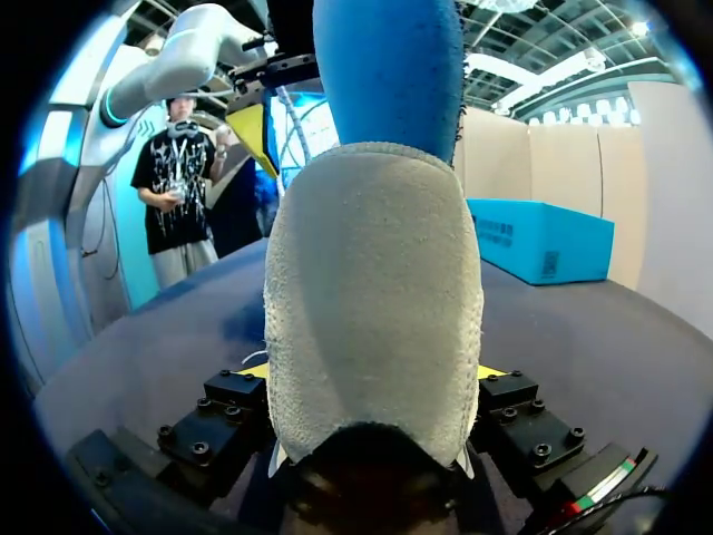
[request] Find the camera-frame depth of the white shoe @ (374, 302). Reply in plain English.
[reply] The estimated depth of the white shoe @ (374, 302) from the camera is 5.8 cm.
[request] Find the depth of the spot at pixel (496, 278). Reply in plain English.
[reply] The estimated depth of the spot at pixel (496, 278) from the camera is 37.3 cm.
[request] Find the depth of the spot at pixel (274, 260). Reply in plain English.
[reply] The estimated depth of the spot at pixel (274, 260) from the camera is 6.6 cm.
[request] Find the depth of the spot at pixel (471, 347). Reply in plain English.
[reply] The estimated depth of the spot at pixel (471, 347) from the camera is 6.1 cm.
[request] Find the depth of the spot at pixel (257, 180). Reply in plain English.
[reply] The estimated depth of the spot at pixel (257, 180) from the camera is 179.2 cm.
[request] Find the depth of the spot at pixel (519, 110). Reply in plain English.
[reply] The estimated depth of the spot at pixel (519, 110) from the camera is 340.6 cm.
